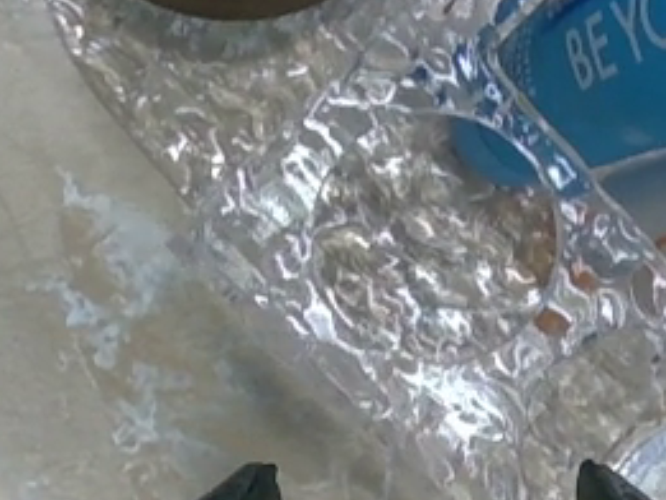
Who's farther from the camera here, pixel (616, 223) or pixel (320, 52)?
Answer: Pixel (320, 52)
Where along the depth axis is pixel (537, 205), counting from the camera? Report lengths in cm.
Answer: 15.6 cm
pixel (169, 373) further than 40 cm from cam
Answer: Nope
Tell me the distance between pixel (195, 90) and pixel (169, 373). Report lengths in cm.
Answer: 6.2 cm
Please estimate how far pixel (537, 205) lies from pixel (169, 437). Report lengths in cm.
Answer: 10.8 cm
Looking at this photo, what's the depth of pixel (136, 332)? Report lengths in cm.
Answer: 22.5 cm
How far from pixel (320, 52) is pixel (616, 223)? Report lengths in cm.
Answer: 9.7 cm
